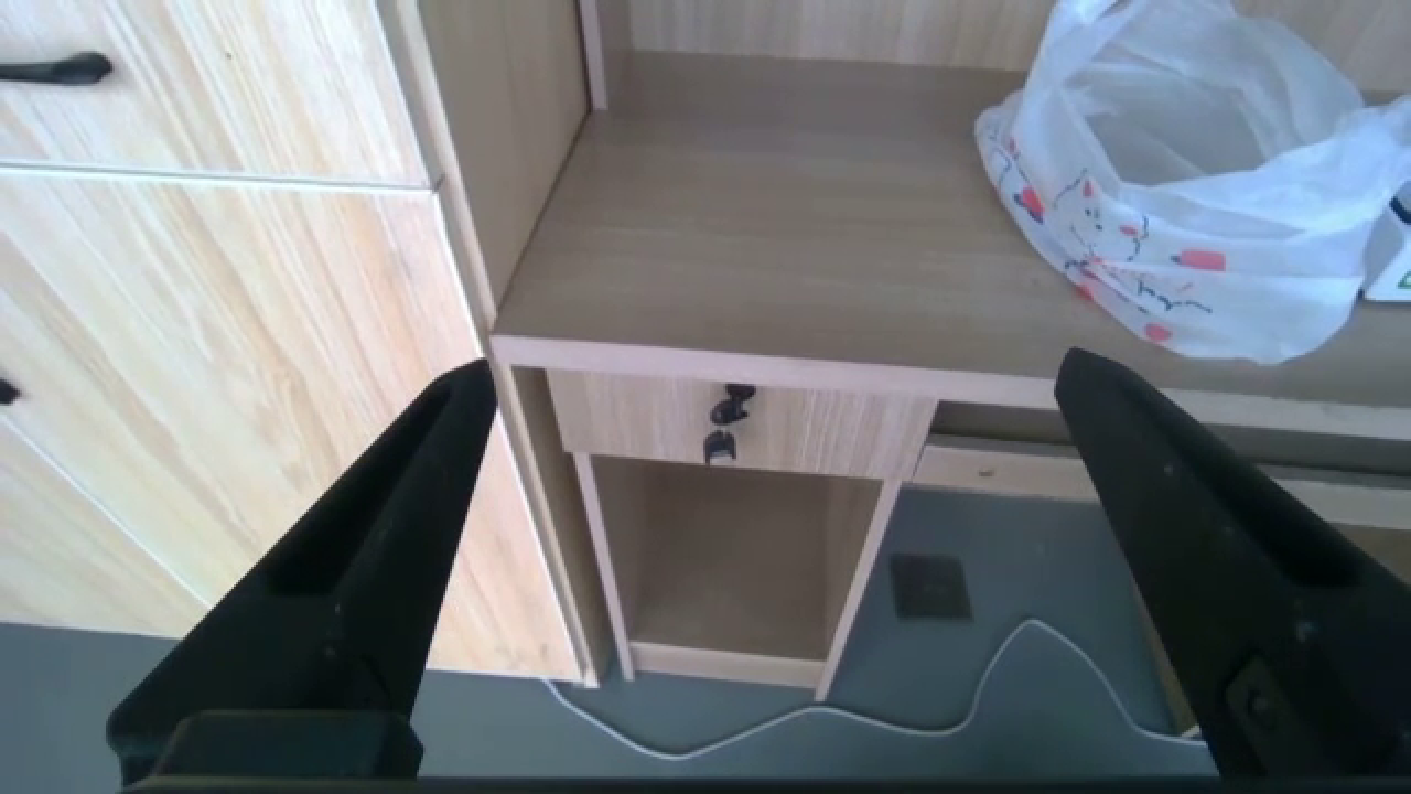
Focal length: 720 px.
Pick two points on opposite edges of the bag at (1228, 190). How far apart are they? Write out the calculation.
Real span ~ 26.0 cm
Edges: (1027, 78), (1364, 266)
Apparent span = sqrt((1364 - 1027)**2 + (266 - 78)**2) = 386 px
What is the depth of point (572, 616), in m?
0.861
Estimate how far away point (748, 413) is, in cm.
54.9
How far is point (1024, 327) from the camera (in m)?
0.512
